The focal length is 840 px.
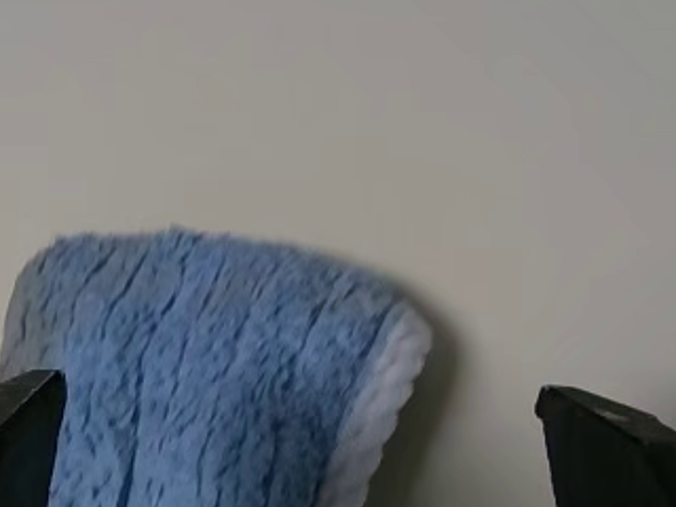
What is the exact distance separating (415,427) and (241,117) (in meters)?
0.098

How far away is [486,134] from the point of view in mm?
197

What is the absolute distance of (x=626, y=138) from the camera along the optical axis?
0.184 meters

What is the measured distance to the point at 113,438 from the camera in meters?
0.162

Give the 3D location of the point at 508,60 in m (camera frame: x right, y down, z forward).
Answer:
(0.038, -0.044, 0.203)

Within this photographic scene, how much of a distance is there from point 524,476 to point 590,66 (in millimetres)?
92

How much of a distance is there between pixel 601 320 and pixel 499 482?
1.49 inches

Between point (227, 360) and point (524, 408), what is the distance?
2.36 inches

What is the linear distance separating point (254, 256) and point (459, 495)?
0.211 ft

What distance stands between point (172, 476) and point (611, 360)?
88mm

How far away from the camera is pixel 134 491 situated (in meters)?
0.158

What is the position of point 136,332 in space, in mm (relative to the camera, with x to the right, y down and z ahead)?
(-42, 17, 170)

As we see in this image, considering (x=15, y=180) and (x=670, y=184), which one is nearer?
(x=670, y=184)

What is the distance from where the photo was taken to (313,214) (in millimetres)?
205

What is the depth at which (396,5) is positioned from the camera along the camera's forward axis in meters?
0.222

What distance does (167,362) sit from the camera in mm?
165

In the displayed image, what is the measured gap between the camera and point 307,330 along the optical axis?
0.160 meters

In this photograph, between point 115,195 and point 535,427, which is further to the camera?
point 115,195

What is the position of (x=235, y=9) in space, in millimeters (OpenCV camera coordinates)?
(-30, -69, 243)

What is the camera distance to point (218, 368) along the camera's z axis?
16.1 cm

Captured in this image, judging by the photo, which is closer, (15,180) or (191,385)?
(191,385)
